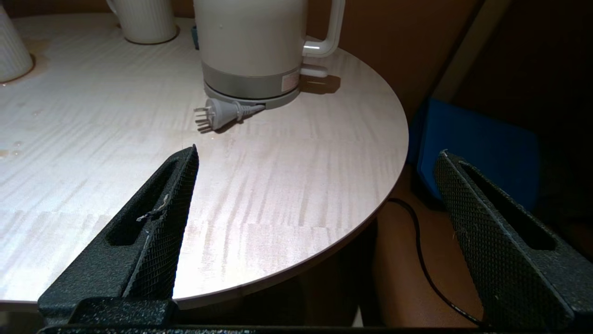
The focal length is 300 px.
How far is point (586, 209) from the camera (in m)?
0.696
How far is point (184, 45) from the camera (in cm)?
54.4
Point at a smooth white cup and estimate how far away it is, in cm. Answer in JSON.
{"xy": [145, 15], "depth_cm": 50.4}
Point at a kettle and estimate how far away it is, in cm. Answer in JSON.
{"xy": [254, 45], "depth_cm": 34.7}
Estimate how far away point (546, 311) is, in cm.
6.3
